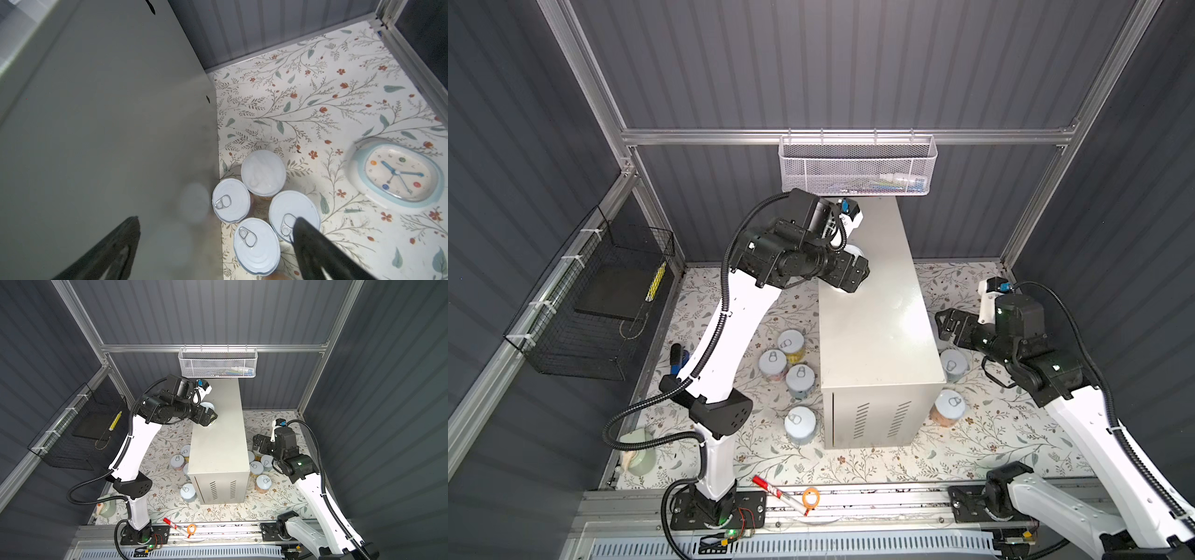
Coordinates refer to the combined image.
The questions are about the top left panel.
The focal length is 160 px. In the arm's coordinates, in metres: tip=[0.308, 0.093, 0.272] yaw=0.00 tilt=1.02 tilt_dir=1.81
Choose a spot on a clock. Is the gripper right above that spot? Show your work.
Clock: at (397, 174)
Going straight down, the gripper lands at: (258, 227)
Gap right in the image ≈ 0.220 m
Gap up in the image ≈ 0.067 m
Image right, in the arm's axes = (cos(yaw), sin(yaw)) = (cos(0.00), sin(0.00)) = (1.000, 0.000)
Image up, in the arm's axes = (-sin(yaw), cos(yaw)) = (0.000, 1.000)
Move = gap right × image right + gap up × image up = 0.220 × (1.000, 0.000) + 0.067 × (0.000, 1.000) = (0.220, 0.067) m
New position = tip + move = (0.308, 0.093) + (0.220, 0.067) = (0.528, 0.160) m
Length of the move = √(0.220² + 0.067²) = 0.230 m
Lined up (within 0.02 m)? 0.230 ≥ 0.02, so no
